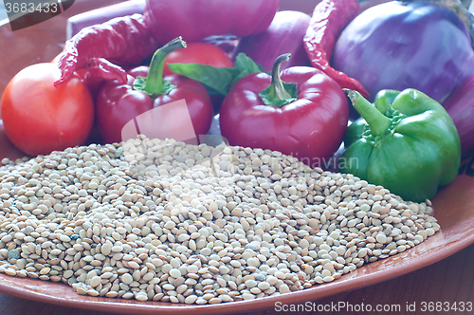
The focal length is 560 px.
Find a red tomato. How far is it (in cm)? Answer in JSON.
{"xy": [198, 56], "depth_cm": 40.2}
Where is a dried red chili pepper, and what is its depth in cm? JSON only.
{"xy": [107, 46], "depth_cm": 39.8}
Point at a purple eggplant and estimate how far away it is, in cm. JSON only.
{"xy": [278, 41], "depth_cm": 42.4}
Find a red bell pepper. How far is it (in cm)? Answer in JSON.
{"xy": [287, 113], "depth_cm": 35.0}
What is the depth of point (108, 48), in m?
0.40
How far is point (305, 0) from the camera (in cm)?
50.1
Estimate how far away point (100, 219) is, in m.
0.29
